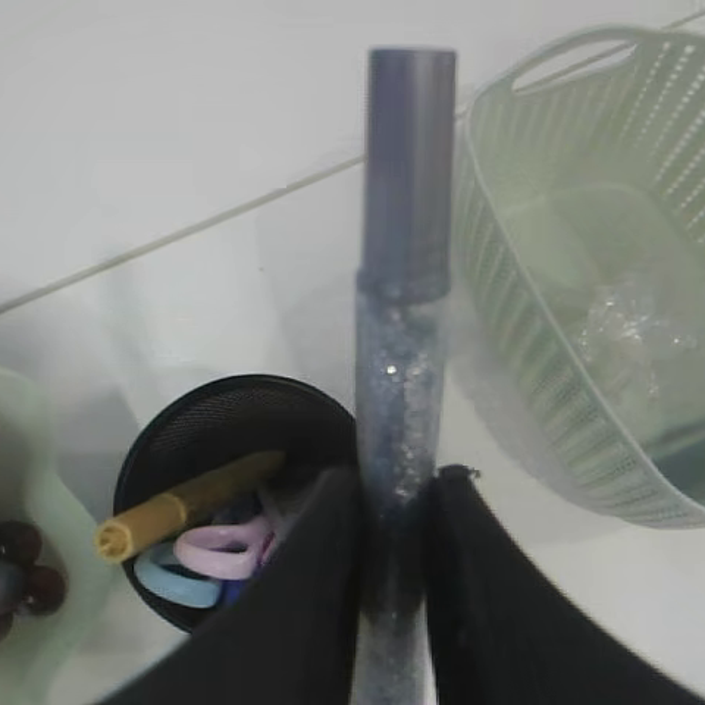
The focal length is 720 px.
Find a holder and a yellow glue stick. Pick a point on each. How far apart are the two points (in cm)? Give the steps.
Holder: at (162, 457), depth ~ 23.8 cm
Yellow glue stick: at (182, 508), depth ~ 22.5 cm
Gap in the image plane ~ 1.7 cm
Depth gap = 23.8 - 22.5 = 1.3 cm
Straight-line distance = sqrt(gap in the image plane**2 + depth gap**2) = sqrt(1.7**2 + 1.3**2) = 2.1 cm
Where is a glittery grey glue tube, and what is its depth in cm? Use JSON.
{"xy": [403, 294], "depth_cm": 9.5}
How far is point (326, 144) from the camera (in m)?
0.408
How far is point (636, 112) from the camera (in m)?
0.376
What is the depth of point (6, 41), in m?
0.413
